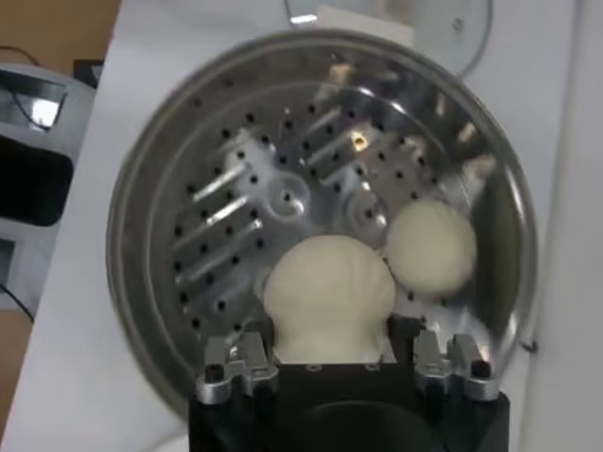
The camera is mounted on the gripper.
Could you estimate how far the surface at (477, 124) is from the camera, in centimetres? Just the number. 30.5
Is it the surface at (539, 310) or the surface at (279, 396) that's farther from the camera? surface at (539, 310)
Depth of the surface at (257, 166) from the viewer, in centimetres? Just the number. 34.3
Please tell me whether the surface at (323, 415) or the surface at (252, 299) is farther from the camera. surface at (252, 299)
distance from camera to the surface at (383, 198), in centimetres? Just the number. 35.0
